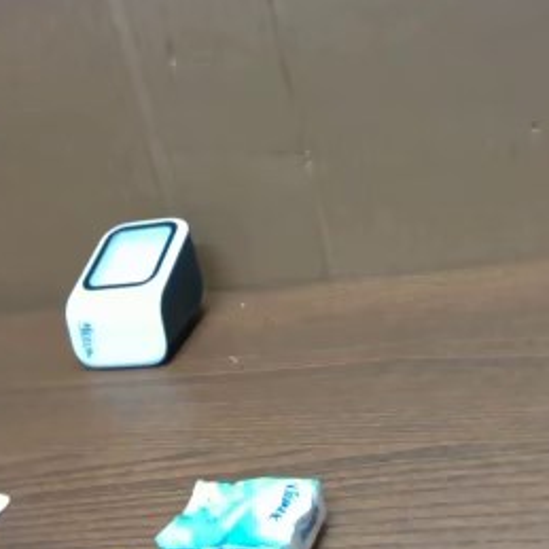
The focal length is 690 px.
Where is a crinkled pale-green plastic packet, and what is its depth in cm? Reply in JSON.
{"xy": [242, 533], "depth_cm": 32.6}
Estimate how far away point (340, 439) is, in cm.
43.1
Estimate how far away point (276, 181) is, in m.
0.638
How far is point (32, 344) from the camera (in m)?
0.672
